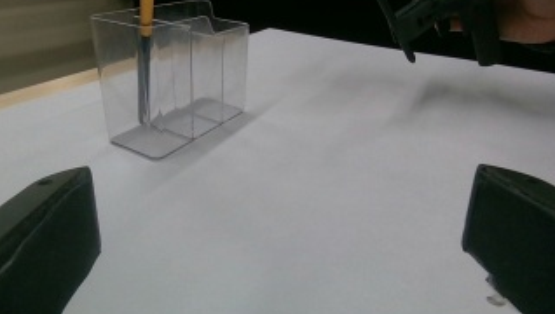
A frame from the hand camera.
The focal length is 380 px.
Q: What depth would a depth sensor at the camera report for the point at (384, 229)? Reply in plain English.
A: As far as I can tell, the point at (384, 229) is 24.2 centimeters from the camera.
Q: What depth would a depth sensor at the camera report for the point at (105, 93)? Reply in plain English.
A: As far as I can tell, the point at (105, 93) is 28.0 centimeters from the camera.
Q: What depth would a depth sensor at the camera report for the point at (262, 229)? Reply in plain English.
A: As far as I can tell, the point at (262, 229) is 23.1 centimeters from the camera.
Q: What depth would a depth sensor at the camera report for the point at (159, 197)? Reply in plain English.
A: As far as I can tell, the point at (159, 197) is 24.6 centimeters from the camera.
